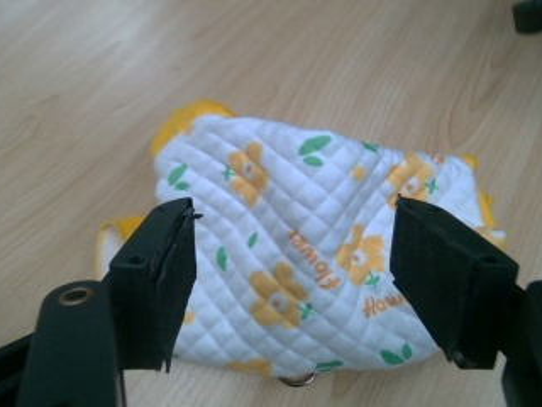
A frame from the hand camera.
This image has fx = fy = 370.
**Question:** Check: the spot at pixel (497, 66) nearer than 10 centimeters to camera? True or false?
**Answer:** False.

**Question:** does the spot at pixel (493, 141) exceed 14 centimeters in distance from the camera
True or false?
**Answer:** True.

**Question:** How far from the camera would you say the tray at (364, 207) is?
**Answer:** I can't tell, because I don't see any tray.

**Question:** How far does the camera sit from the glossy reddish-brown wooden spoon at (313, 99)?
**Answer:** No glossy reddish-brown wooden spoon in view, so I can't say.

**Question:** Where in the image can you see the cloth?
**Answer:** (304, 255)

